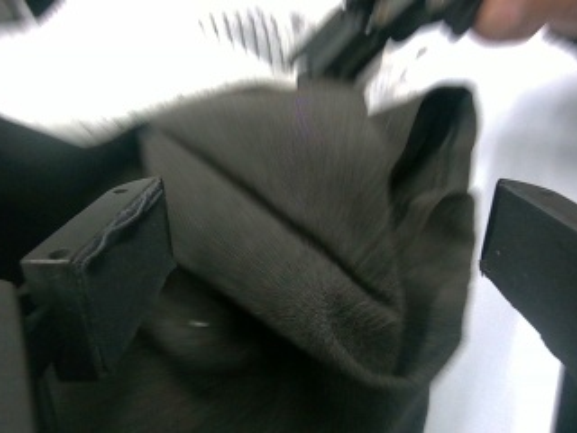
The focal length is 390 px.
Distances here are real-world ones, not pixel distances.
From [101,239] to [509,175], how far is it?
277mm

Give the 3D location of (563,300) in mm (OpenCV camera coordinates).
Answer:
(53, 16, 72)

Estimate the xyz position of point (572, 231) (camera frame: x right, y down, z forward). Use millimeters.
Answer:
(52, 3, 70)

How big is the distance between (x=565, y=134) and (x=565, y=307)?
0.921 ft

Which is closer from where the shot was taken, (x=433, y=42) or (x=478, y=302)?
(x=478, y=302)

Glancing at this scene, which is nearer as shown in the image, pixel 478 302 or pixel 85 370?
pixel 85 370

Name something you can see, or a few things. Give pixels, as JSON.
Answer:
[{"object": "garment", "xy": [318, 271]}]

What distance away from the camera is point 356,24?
17.7 cm

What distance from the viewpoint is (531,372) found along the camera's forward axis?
18.4cm

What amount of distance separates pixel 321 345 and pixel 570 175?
248mm

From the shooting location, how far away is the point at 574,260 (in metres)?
0.069

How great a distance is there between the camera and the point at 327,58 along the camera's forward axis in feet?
0.596

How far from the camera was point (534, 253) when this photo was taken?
0.259 feet

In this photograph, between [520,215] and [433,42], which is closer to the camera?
[520,215]

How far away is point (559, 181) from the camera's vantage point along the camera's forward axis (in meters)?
0.262

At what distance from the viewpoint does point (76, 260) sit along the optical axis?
0.063 metres

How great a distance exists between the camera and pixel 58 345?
6.6cm
